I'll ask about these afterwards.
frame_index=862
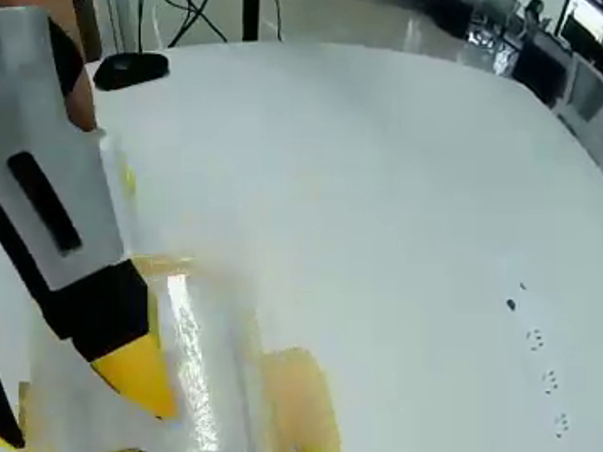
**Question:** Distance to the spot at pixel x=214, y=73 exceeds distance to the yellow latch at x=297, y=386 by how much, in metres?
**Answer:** 0.232 metres

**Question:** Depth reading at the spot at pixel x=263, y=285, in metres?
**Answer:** 0.254 metres

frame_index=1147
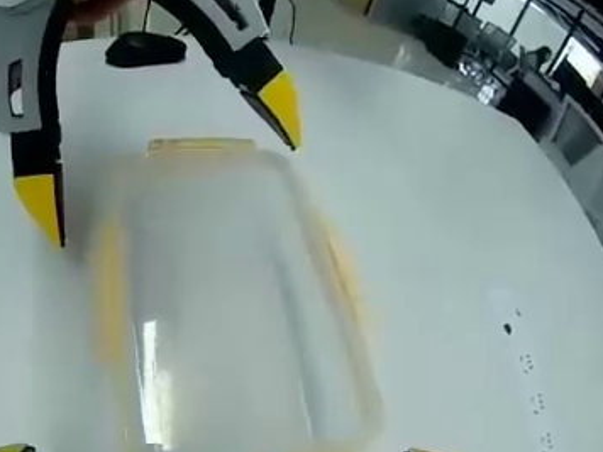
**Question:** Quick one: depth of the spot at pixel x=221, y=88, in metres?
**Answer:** 0.388 metres

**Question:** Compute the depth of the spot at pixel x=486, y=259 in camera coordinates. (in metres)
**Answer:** 0.360 metres

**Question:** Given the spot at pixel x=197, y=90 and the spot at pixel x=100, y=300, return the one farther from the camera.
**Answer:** the spot at pixel x=197, y=90

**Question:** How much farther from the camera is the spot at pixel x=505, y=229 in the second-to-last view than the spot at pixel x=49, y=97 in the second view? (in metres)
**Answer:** 0.234 metres

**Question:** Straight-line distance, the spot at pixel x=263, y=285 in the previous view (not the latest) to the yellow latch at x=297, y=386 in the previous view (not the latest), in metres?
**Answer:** 0.077 metres

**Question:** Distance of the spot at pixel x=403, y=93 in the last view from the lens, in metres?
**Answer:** 0.562 metres

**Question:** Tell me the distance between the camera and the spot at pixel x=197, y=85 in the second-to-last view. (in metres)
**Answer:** 0.418 metres

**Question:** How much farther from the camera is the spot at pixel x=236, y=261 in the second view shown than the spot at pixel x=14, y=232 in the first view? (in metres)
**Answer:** 0.185 metres

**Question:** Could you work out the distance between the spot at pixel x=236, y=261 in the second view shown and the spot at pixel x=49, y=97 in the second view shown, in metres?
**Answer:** 0.161 metres

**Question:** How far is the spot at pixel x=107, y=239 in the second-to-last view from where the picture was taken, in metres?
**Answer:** 0.070 metres

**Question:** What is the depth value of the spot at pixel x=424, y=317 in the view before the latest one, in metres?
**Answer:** 0.265 metres

